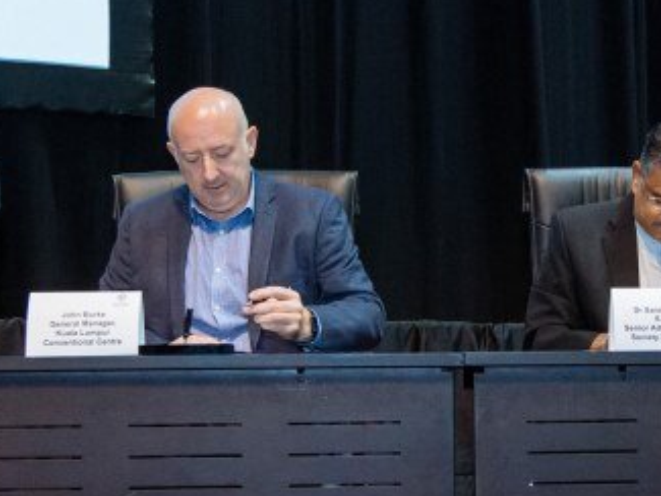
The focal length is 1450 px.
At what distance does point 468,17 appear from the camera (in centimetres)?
454

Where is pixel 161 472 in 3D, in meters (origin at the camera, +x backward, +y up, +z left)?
(-2.25, -0.35, 0.26)

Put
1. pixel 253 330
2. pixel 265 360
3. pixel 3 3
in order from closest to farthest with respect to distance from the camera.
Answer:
pixel 265 360 → pixel 253 330 → pixel 3 3

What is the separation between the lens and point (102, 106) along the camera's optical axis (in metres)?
4.14

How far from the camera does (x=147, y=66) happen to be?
419 cm

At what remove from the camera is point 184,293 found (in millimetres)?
3069

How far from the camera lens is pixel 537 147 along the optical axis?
4370 mm

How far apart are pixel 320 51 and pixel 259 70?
0.68ft

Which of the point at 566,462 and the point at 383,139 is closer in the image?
the point at 566,462

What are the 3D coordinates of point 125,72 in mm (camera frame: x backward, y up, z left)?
(-4165, 502, 585)

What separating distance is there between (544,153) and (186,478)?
2.36 metres

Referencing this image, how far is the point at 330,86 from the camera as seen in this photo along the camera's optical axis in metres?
4.41

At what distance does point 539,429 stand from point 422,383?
0.65 ft

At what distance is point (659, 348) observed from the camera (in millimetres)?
2310

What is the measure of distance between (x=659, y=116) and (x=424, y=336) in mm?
1175

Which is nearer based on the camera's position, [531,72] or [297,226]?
[297,226]

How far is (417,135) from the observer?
450 centimetres

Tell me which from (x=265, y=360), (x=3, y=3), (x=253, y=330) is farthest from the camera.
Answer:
(x=3, y=3)

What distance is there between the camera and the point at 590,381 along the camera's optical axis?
227cm

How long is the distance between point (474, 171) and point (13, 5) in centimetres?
148

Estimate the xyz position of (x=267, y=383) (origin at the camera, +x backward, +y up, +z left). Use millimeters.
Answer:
(-2265, -210, 98)

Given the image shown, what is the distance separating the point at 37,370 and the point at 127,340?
0.52ft

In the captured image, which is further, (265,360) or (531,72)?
(531,72)
